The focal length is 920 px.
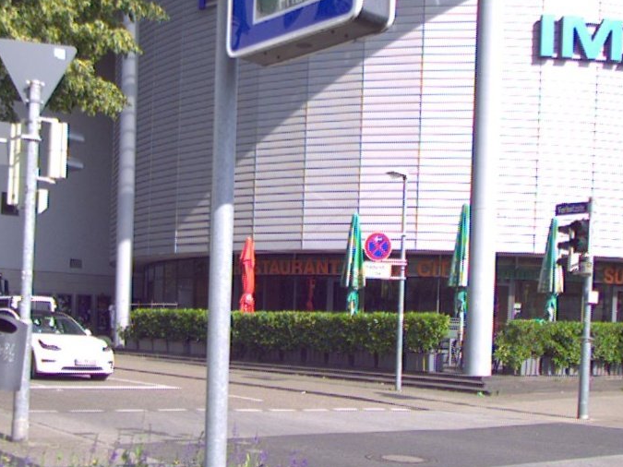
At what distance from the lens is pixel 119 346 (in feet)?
108

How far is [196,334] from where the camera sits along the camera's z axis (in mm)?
28593

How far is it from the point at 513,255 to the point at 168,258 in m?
13.8

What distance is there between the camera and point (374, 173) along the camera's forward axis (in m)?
30.6

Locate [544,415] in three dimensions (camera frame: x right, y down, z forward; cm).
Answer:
(388, 297, 1578)

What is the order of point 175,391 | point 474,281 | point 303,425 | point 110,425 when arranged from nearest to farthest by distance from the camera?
point 110,425
point 303,425
point 175,391
point 474,281

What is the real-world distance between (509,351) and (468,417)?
22.3 feet

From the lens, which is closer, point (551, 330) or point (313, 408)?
point (313, 408)

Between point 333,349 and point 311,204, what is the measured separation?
795cm

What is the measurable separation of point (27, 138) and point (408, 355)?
15.1m

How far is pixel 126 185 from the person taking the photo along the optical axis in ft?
110

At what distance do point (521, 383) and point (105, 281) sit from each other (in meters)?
33.8

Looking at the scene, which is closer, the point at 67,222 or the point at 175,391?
the point at 175,391

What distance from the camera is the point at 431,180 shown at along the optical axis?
99.6 ft

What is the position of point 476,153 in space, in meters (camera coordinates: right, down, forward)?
(3.68, -1.70, 21.84)

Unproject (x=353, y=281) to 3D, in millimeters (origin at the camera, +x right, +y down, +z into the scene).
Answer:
(1194, 1411, 27788)

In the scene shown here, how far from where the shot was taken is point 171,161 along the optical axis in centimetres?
3465

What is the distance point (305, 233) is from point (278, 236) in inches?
40.4

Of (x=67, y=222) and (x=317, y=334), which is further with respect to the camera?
(x=67, y=222)

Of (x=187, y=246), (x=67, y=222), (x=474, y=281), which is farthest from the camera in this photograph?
(x=67, y=222)

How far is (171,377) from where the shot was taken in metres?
21.7

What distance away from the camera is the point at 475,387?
65.1 feet

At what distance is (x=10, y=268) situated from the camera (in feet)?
153
